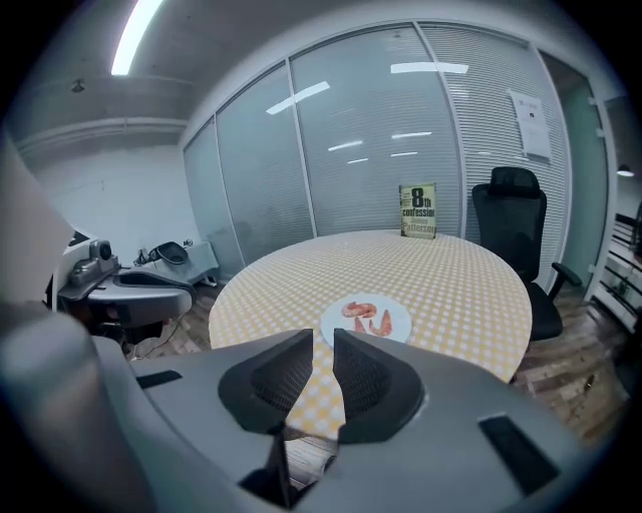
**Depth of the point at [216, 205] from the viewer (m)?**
1.632 metres.

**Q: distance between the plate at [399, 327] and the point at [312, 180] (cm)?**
112.4 centimetres.

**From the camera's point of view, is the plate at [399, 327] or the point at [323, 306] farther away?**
The point at [323, 306].

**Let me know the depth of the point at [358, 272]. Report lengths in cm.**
43.8 centimetres.

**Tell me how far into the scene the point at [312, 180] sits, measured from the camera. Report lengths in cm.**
108.2 centimetres.

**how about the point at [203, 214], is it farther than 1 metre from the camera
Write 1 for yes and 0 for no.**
1

